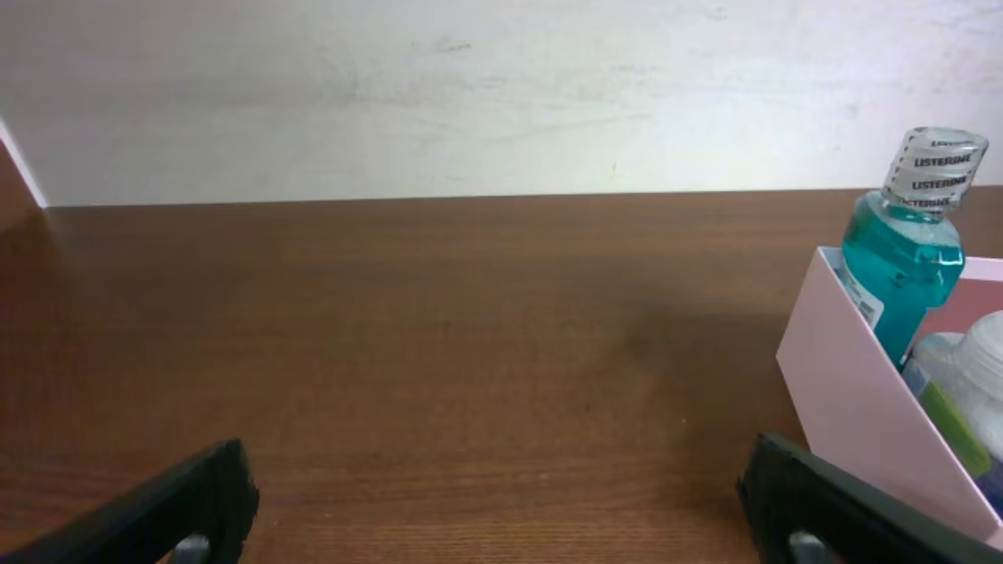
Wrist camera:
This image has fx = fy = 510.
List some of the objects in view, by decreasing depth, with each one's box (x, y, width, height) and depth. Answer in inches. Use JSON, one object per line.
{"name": "pink box", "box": [777, 248, 226, 302], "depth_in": 10.2}
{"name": "teal mouthwash bottle", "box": [840, 127, 147, 244], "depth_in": 9.8}
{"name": "clear plastic bottle", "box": [903, 312, 100, 205], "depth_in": 8.0}

